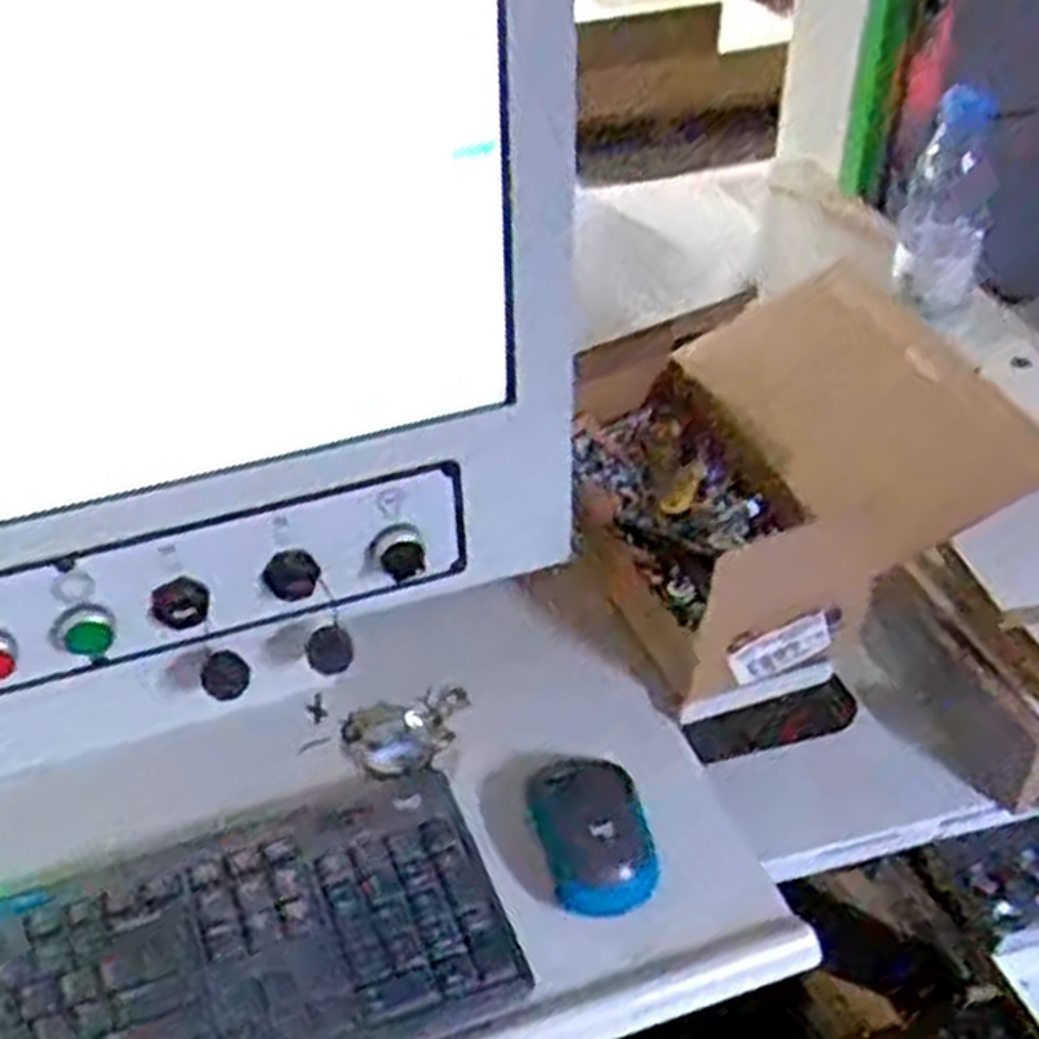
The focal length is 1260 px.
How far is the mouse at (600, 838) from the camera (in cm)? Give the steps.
Edges: (568, 757), (621, 915)
Real size: about 8.5 cm
Size in the image = sqrt((621 - 568)^2 + (915 - 757)^2) = 167 px
Depth = focal length * real size / size in the image = 1260 * 8.5 / 167 = 64.1 cm
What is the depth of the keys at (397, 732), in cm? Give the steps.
Edges: (340, 732), (471, 703)
Real size: about 7.6 cm
Size in the image = sqrt((471 - 340)^2 + (732 - 703)^2) = 134 px
Depth = focal length * real size / size in the image = 1260 * 7.6 / 134 = 71.5 cm
